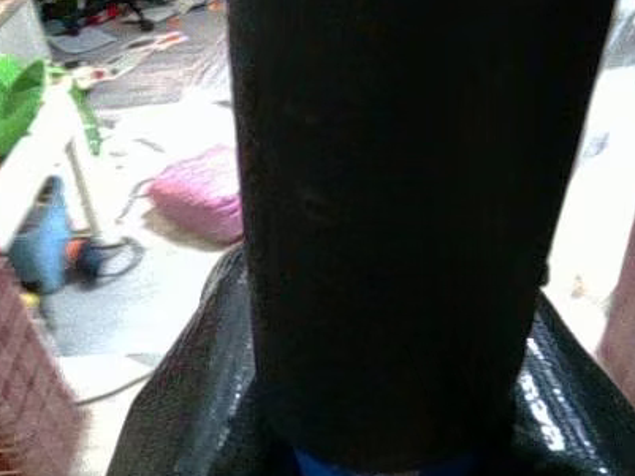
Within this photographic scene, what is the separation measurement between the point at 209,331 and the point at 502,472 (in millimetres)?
32

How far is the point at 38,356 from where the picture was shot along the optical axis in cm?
89.4

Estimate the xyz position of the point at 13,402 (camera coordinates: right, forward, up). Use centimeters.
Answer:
(-38.3, 81.1, -20.7)

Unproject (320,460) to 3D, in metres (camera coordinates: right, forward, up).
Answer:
(0.000, 0.061, -0.021)

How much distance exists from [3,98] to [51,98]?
0.11 metres

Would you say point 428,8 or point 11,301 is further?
point 11,301

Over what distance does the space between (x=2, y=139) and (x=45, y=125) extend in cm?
10.5

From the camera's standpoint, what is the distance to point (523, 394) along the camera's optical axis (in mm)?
63

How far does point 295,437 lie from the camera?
61mm

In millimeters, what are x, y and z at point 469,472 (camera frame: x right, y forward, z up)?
(15, 65, -23)

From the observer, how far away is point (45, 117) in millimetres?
1056

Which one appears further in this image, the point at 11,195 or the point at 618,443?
the point at 11,195

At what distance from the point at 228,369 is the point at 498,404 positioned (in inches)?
1.02

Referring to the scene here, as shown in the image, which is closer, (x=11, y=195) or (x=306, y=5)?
(x=306, y=5)

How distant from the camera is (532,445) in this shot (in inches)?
2.37

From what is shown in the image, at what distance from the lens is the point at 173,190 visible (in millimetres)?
1327

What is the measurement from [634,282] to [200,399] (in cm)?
94.7

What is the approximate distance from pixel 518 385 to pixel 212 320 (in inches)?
1.26

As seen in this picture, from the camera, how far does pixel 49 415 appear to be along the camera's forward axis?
0.91m

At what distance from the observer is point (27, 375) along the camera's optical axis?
0.85 m

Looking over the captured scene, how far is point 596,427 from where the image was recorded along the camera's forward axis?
0.200ft
